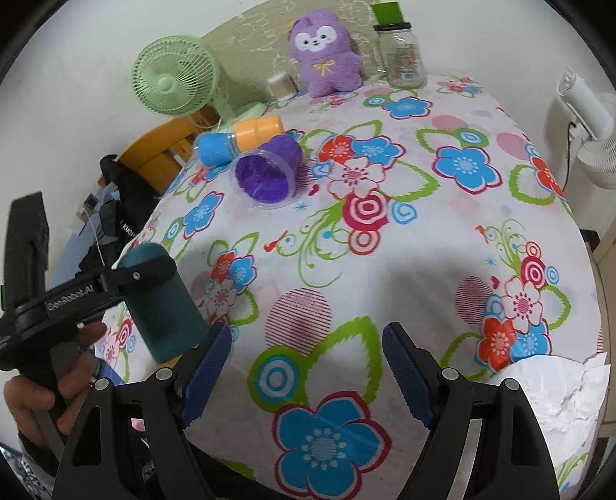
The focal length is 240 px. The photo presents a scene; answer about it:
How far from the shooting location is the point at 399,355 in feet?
0.295

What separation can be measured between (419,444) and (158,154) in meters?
1.071

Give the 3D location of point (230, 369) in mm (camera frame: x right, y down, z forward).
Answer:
(-67, 94, 189)

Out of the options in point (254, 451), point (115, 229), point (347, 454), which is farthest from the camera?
point (115, 229)

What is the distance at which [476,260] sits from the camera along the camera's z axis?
15.2 centimetres

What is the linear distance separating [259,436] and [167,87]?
59.2cm

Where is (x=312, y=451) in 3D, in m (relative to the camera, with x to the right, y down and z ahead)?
(0.004, 0.133, 0.129)

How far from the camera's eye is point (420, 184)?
0.209 metres

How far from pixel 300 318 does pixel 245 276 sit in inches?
3.16

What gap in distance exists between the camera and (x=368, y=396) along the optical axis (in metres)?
0.138

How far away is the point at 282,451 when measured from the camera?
0.444 ft

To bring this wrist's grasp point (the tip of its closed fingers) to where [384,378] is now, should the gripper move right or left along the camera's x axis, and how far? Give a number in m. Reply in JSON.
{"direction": "right", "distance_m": 0.052}

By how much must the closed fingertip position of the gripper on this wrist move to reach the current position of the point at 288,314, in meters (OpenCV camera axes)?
(-0.016, 0.006, 0.067)

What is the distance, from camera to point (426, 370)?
0.238 feet

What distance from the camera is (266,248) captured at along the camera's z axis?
0.244 meters

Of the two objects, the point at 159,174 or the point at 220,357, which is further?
the point at 159,174

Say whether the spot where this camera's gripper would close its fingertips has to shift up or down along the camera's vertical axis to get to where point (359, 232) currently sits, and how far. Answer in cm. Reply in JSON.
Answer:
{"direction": "up", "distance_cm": 6.4}

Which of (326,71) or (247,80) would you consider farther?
(247,80)

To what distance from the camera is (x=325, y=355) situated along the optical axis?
6.53 inches

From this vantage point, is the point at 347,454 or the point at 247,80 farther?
the point at 247,80

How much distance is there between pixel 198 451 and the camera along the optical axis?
0.151 meters

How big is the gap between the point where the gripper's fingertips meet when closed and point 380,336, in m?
0.060

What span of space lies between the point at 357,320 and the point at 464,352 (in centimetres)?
8.4

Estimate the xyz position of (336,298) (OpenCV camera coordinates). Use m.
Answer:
(0.024, 0.028, 0.186)

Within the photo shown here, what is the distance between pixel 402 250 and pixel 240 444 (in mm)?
211

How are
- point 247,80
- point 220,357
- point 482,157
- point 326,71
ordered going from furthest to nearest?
point 247,80, point 326,71, point 482,157, point 220,357

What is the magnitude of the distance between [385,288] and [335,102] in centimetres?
39.6
